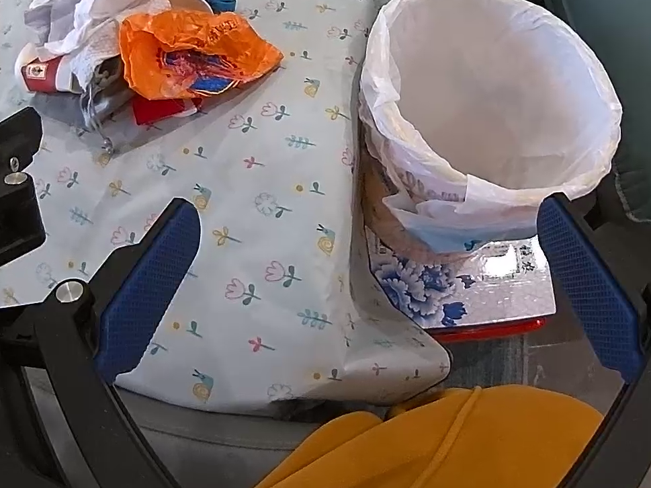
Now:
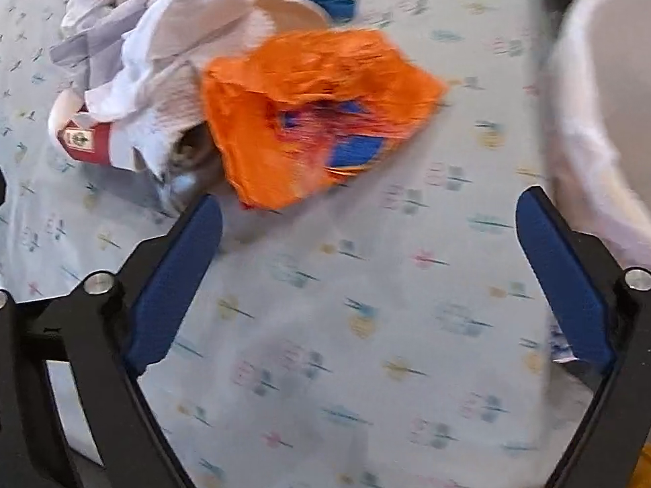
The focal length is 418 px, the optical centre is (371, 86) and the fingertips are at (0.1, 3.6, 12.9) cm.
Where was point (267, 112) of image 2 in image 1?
[156, 53]
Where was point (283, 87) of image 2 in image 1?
[169, 38]
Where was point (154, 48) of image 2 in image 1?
[94, 10]
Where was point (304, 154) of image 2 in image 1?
[175, 78]
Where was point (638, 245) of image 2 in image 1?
[413, 161]
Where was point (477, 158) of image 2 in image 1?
[298, 101]
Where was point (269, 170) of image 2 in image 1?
[150, 79]
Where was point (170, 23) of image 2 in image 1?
out of view
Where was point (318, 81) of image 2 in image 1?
[193, 38]
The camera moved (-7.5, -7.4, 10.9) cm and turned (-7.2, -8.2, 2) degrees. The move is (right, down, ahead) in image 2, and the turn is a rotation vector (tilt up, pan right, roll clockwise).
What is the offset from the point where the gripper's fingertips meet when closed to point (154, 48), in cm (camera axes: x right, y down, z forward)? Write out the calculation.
In image 1: (94, 10)
Lens distortion: too large to triangulate
Depth ≈ 19.1 cm
Right of the camera ≈ -11.0 cm
Down from the camera ≈ -1.9 cm
Offset = (right, down, depth) − fingertips = (-11.0, -1.9, 19.1) − (0.1, 3.6, 12.9) = (-11.1, -5.5, 6.2) cm
Is that point where the fingertips would close? no
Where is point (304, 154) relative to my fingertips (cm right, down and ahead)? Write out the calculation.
In image 1: (175, 78)
Lens distortion: significant, but it mostly cancels in the depth
Corrected for the turn = (175, 78) rotated by (7.2, 8.2, -2) degrees = (241, 32)
Disparity in y = 32 − 154 = -122 px
Pixels from centre = 32 − 86 = -54 px
Depth = (focal length × move down − pixels from centre × move ahead) ÷ disparity = (418 × (-7.4) − (-54) × 10.9) ÷ (-122) = (-3093.2 − (-588.6)) ÷ (-122) = -2504.6 ÷ (-122) = 20.5 cm
Right of the camera = (x − centre x) × depth ÷ focal length = (304 − 371) × 20.5 ÷ 418 = -3.3 cm
Down from the camera = (y − centre y) × depth ÷ focal length = (154 − 86) × 20.5 ÷ 418 = 3.3 cm
Offset = (right, down, depth) − fingertips = (-3.3, 3.3, 20.5) − (0.1, 3.6, 12.9) = (-3.4, -0.3, 7.6) cm
Is that point where the fingertips would close? no
